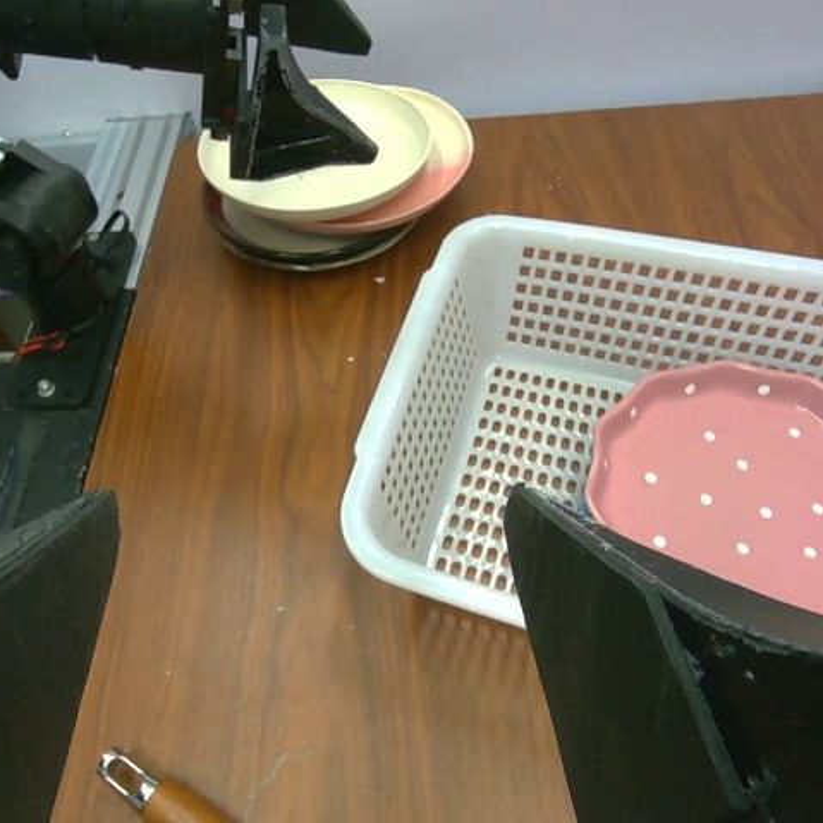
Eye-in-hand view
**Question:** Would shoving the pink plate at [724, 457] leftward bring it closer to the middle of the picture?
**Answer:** yes

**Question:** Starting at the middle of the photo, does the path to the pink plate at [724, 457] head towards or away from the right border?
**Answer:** towards

